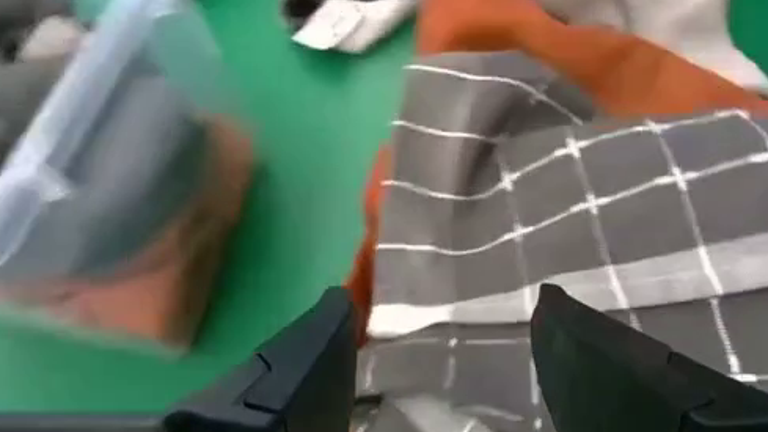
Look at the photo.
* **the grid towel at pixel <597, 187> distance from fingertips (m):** 0.135
